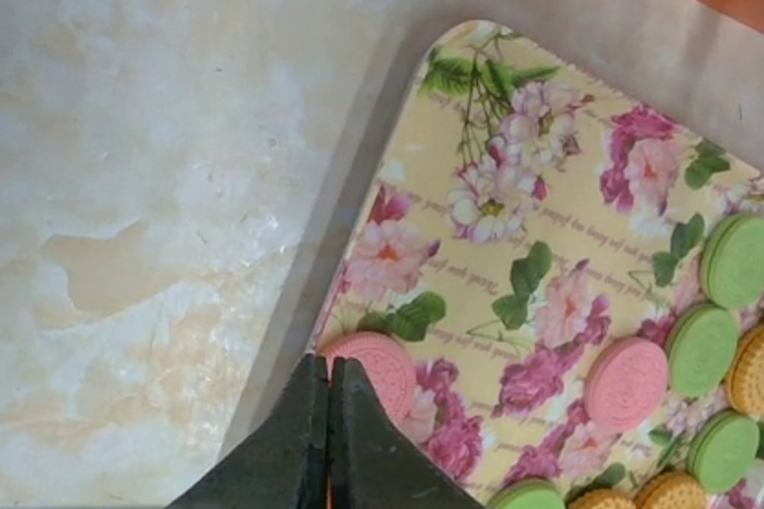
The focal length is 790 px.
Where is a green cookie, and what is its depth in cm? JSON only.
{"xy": [702, 341], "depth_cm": 36.5}
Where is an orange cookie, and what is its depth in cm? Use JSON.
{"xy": [669, 502], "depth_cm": 38.4}
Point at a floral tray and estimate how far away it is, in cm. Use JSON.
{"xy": [552, 196], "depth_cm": 31.0}
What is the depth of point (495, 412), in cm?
32.9
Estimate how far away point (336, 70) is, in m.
0.259
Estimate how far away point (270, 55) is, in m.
0.248
